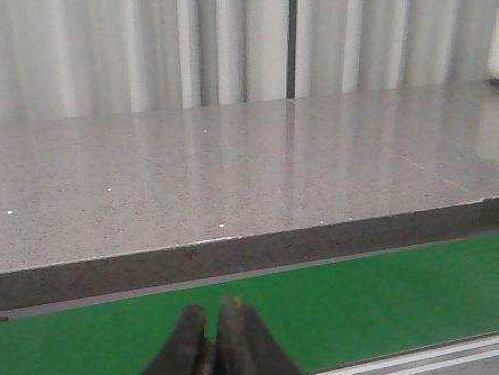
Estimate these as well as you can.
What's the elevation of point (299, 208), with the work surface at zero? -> 0 mm
